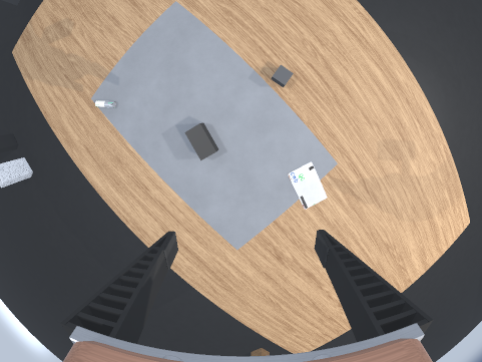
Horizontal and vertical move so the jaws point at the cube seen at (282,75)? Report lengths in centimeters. Right 6 centimeters / up 13 centimeters
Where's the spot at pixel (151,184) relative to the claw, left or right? Left
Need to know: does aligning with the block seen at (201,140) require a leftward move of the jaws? Yes
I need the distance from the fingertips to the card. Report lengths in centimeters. 35 centimeters
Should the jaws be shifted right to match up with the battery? No
